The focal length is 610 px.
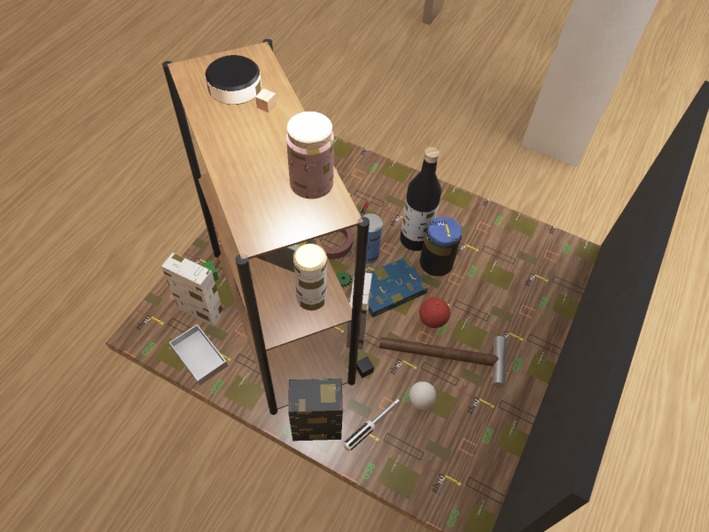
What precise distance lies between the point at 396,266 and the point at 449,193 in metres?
0.29

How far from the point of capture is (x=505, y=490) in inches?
46.31

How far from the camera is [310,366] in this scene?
1.30m

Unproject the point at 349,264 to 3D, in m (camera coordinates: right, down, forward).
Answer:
(-0.012, -0.003, 1.459)

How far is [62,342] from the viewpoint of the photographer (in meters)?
2.03

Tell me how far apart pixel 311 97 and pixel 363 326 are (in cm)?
176.4

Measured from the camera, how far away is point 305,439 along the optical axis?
121.0 cm

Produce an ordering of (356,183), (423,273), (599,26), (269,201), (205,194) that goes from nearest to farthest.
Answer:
(269,201) < (205,194) < (423,273) < (356,183) < (599,26)

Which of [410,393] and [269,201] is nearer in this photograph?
[269,201]

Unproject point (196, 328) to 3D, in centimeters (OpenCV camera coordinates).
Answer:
(-34.8, 13.7, 133.2)

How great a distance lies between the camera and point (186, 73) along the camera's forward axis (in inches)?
39.18

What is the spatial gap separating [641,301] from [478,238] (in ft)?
2.29

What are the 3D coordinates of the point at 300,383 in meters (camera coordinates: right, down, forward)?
(-0.098, 0.215, 1.113)

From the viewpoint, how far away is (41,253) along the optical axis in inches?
87.89

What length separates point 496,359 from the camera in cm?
130.4

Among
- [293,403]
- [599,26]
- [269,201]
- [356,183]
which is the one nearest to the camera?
[269,201]

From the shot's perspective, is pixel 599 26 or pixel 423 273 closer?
pixel 423 273

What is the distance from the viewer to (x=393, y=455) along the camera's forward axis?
1.21 m

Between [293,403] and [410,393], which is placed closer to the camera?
[293,403]

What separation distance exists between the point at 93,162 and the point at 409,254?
1.62 metres

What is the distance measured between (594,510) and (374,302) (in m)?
1.01

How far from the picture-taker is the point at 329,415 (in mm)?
1104

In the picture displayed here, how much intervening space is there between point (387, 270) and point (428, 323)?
167mm
